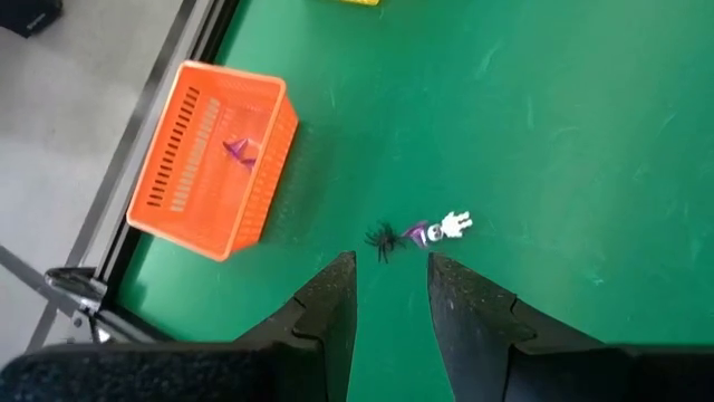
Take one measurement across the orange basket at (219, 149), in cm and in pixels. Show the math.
Physical span ≈ 11.4 cm
Edge pixels: (154, 137), (278, 179)
Span in the image = √((278 - 154)² + (179 - 137)²) = 131 px
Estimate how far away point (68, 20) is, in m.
1.759
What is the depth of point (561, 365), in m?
0.046
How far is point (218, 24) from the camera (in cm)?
37.8
